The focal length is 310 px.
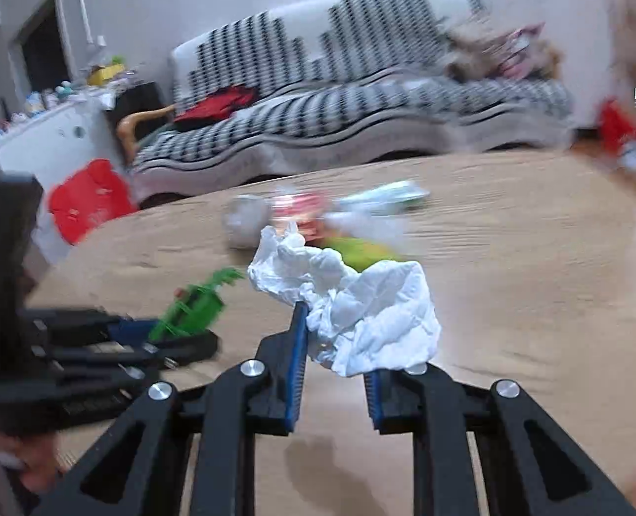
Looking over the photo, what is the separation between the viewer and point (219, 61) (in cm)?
121.4

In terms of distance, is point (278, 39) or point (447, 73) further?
point (278, 39)

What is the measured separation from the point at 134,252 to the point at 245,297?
298mm

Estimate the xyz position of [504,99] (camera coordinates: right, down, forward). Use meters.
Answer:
(0.570, -0.481, 0.708)

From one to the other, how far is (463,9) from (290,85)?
92.8 cm

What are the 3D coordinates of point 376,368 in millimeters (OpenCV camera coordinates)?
(17, 34, 86)

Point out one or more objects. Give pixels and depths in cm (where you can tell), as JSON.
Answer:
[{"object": "red bag", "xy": [90, 200], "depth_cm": 91.6}, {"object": "white cabinet", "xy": [50, 145]}, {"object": "black-and-white cover", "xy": [357, 111], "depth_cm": 81.7}, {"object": "crumpled white tissue", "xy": [357, 303], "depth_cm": 9.7}]

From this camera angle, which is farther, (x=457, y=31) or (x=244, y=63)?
(x=244, y=63)

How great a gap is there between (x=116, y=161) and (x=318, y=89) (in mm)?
1214

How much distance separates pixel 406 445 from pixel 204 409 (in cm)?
16.3

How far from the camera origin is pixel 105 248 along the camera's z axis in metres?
0.53

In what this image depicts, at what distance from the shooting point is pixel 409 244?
1.088 feet

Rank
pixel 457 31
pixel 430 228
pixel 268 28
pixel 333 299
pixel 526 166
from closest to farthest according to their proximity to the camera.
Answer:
1. pixel 333 299
2. pixel 430 228
3. pixel 526 166
4. pixel 457 31
5. pixel 268 28

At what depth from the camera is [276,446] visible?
0.19 metres

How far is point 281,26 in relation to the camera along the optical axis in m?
1.12

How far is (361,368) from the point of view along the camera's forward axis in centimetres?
8.9

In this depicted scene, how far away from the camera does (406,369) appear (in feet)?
0.27

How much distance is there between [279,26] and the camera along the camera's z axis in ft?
3.67
